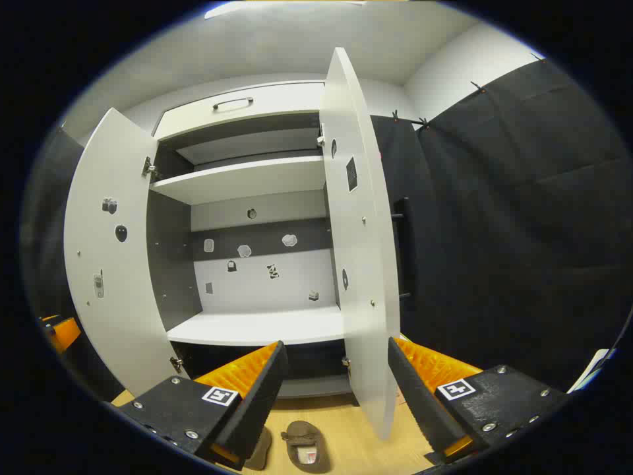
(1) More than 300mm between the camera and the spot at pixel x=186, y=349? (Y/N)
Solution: Y.
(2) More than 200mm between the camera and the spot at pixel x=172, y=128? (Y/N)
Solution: Y.
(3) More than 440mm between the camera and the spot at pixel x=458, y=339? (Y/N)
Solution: Y.
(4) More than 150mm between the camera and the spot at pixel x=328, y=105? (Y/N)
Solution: Y.
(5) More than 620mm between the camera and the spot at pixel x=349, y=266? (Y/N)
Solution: N.
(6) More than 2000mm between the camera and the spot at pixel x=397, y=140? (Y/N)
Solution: N.
